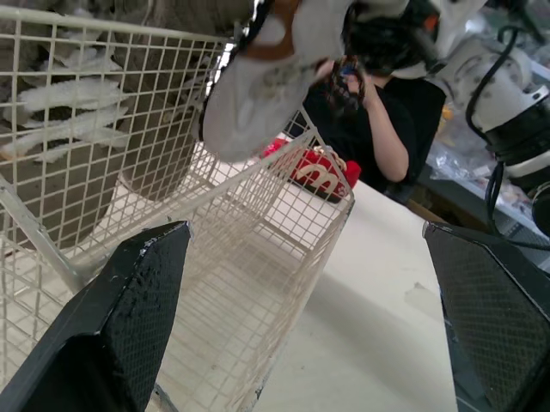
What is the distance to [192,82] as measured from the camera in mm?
225

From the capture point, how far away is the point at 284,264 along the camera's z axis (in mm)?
349

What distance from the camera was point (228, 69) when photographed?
192 mm

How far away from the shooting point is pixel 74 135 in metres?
0.159

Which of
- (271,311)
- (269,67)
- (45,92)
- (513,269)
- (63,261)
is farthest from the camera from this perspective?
(271,311)

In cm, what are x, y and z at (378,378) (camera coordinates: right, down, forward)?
(8.3, 14.7, 28.3)

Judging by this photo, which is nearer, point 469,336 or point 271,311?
point 469,336

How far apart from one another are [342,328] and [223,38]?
25.8 centimetres

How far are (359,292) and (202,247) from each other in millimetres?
187

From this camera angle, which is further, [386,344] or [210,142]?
[386,344]

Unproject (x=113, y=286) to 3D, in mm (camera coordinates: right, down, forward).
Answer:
(-31, 15, 62)

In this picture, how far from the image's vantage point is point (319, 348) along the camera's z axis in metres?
0.280

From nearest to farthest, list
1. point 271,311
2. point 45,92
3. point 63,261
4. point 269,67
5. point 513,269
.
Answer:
point 513,269 < point 63,261 < point 45,92 < point 269,67 < point 271,311

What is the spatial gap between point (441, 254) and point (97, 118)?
163 millimetres

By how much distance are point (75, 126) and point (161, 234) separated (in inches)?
4.32

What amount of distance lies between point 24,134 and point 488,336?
173mm

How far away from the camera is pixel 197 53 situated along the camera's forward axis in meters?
0.209

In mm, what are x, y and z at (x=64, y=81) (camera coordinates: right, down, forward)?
(-91, -52, 142)

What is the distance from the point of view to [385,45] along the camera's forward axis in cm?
22.2

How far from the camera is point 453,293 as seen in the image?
0.280ft

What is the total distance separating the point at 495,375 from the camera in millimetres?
69

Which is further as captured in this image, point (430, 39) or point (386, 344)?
point (386, 344)

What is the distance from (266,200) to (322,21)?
0.676 feet
